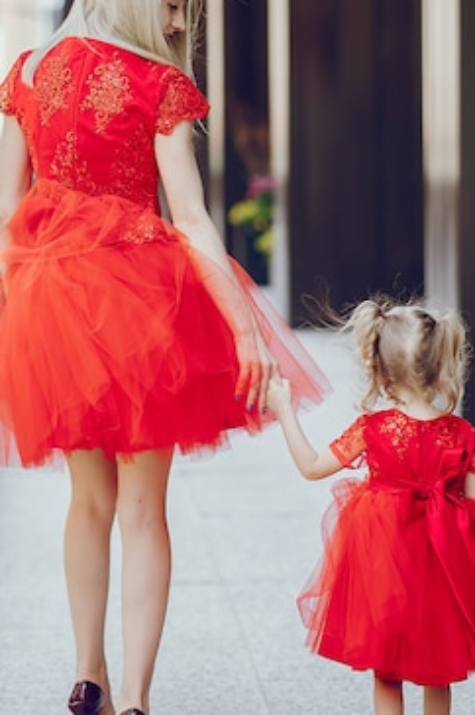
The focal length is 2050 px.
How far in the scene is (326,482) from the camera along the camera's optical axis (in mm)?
11028

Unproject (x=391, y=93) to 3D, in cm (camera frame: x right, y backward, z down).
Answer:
(139, -1847, -238)

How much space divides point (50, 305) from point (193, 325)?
1.19 feet

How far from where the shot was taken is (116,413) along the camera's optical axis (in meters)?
5.11

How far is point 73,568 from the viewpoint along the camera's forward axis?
18.0 ft

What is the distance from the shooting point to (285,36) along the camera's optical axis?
59.6 feet

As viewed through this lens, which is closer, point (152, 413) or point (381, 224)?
point (152, 413)

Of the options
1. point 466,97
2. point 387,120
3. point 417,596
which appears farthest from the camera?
point 387,120

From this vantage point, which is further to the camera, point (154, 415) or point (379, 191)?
point (379, 191)

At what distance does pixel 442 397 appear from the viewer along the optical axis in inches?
196

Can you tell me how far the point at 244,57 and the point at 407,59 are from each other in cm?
716

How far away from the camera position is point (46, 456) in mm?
5301

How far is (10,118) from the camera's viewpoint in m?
5.38

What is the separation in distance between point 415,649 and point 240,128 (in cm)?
1981

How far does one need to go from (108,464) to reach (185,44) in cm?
112

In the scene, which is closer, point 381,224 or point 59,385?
point 59,385

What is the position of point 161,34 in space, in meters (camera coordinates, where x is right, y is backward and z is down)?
(-0.19, -5.12, -0.81)

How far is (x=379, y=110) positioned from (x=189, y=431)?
44.5ft

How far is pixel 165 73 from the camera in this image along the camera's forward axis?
5.13 meters

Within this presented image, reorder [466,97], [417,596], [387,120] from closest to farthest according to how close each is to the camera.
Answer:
[417,596] < [466,97] < [387,120]

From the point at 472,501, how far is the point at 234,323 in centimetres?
73

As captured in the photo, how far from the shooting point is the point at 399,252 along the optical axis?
61.4 ft

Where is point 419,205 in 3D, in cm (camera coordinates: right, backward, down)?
(164, -1855, -137)
